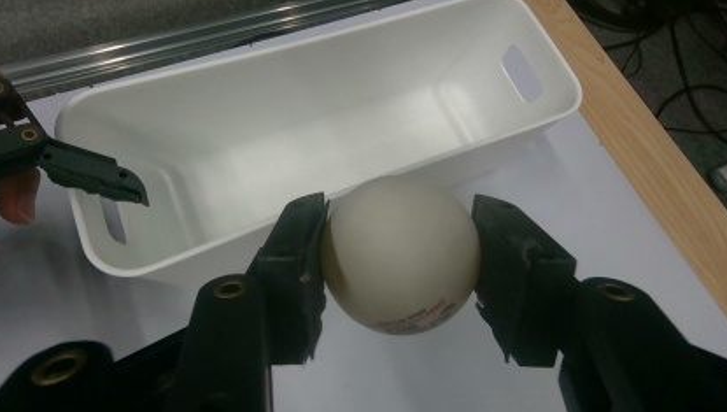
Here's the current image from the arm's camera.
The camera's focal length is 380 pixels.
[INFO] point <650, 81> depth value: 48.5 in
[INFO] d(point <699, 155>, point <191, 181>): 57.4 in
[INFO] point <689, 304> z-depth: 11.8 in
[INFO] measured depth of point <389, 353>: 10.1 in
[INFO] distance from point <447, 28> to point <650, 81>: 52.6 in
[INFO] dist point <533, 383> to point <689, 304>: 5.9 in
